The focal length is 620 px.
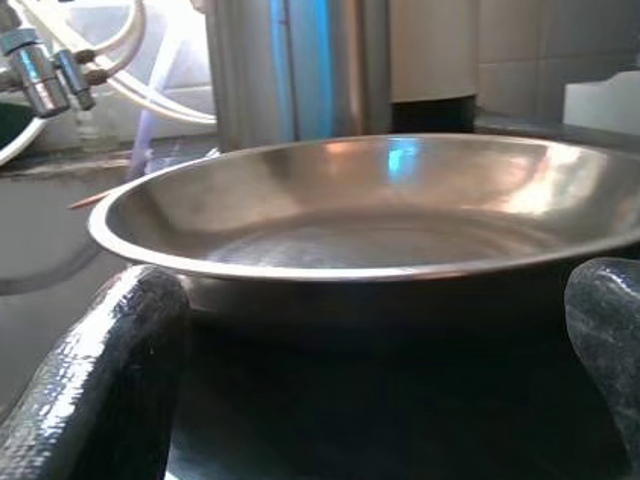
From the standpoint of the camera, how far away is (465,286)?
0.130 meters

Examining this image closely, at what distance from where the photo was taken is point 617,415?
87 millimetres

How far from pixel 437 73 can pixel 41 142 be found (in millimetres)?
339

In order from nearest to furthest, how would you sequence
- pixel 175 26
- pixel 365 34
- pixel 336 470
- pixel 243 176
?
pixel 336 470 < pixel 243 176 < pixel 365 34 < pixel 175 26

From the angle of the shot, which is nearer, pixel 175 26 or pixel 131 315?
pixel 131 315

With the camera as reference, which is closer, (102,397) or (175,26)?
(102,397)

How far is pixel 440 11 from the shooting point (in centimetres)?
46.4

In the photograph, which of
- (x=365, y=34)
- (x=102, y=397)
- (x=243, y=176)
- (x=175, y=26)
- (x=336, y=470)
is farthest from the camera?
(x=175, y=26)

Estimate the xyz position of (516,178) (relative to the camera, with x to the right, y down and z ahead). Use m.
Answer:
(0.080, -0.024, 0.249)

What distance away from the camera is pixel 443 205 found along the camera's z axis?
10.42 inches

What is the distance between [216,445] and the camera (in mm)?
136

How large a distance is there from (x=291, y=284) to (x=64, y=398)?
7.4 cm

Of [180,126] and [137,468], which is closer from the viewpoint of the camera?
[137,468]

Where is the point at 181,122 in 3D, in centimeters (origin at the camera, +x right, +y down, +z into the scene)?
(-11.9, -9.9, 52.1)

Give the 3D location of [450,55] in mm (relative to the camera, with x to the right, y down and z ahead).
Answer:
(101, -142, 475)

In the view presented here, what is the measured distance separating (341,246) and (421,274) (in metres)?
0.122

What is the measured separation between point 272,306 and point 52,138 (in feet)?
1.513

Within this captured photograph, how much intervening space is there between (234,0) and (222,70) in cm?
4.0

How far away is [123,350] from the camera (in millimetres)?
72

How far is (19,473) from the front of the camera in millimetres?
55

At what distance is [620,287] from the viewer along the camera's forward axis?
86 millimetres

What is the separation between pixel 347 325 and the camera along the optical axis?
0.458 feet

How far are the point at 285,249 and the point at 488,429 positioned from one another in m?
0.130
